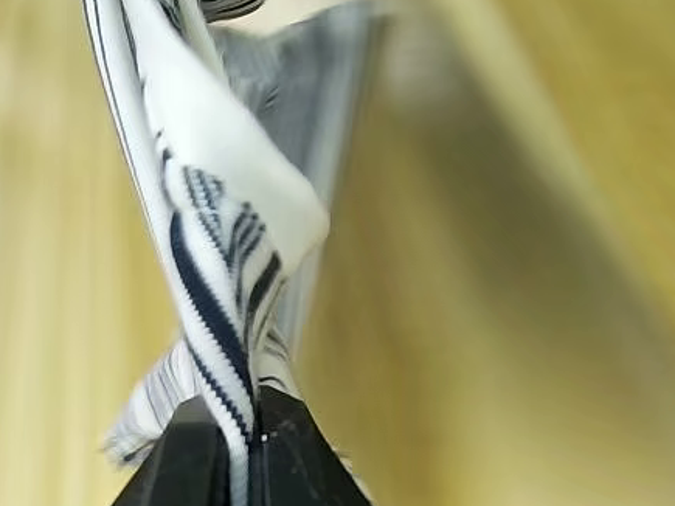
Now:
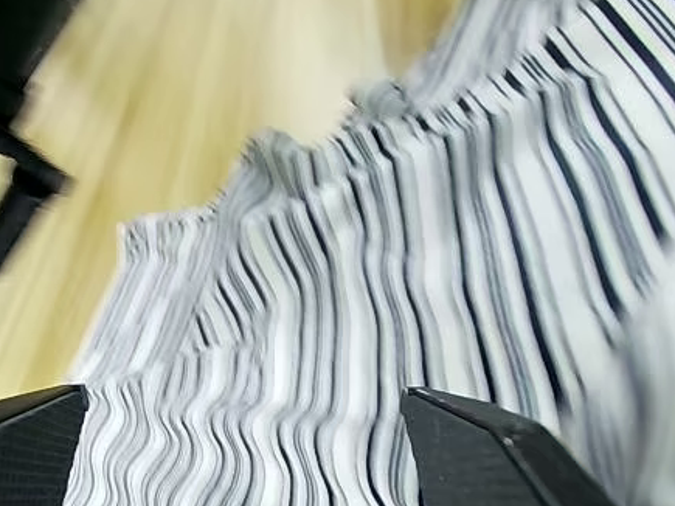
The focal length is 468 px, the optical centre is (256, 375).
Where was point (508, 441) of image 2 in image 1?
on the gripper
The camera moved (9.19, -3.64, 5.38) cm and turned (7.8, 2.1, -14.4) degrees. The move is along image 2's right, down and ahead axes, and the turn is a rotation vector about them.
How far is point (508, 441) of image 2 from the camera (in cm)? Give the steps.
In image 1: it moves with the camera, so can't triangulate
Depth by eye ≈ 6.5 cm
